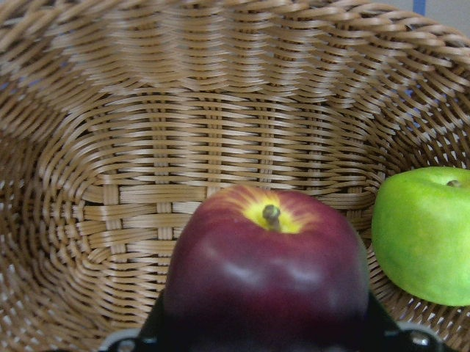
wrist-cam end effector alignment to the apple at x=421, y=208 = right by 9cm, up by 4cm
